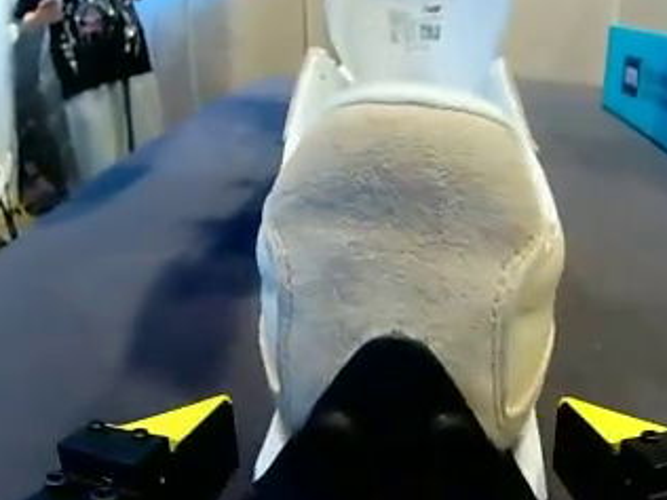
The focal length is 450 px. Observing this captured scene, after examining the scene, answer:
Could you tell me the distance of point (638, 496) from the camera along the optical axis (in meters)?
0.06

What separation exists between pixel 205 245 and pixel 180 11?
1.93 meters

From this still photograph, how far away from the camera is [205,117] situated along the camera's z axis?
2.009 feet

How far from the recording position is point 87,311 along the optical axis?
9.03 inches

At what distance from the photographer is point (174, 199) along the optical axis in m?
0.35

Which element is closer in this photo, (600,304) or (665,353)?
(665,353)

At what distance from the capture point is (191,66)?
1.91 metres

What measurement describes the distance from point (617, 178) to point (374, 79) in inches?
11.49

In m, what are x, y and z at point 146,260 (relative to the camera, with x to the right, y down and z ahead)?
(-0.122, 0.007, 0.272)

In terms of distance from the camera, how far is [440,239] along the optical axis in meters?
0.09

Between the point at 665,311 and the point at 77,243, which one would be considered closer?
the point at 665,311

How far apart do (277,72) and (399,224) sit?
208.7cm

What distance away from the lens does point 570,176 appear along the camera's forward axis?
345 millimetres

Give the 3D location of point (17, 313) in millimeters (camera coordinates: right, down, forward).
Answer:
(-203, 40, 229)

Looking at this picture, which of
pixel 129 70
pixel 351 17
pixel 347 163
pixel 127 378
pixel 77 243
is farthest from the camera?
pixel 129 70

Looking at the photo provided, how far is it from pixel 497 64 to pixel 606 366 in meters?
0.14

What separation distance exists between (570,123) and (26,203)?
3.12m

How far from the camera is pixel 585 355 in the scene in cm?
17.1

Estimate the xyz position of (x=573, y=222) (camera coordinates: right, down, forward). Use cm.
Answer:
(16.4, -1.9, 27.4)

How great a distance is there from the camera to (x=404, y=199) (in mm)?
90

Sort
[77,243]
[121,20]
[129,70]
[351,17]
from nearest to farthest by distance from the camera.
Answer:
[351,17]
[77,243]
[121,20]
[129,70]

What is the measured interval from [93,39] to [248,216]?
130.4 cm
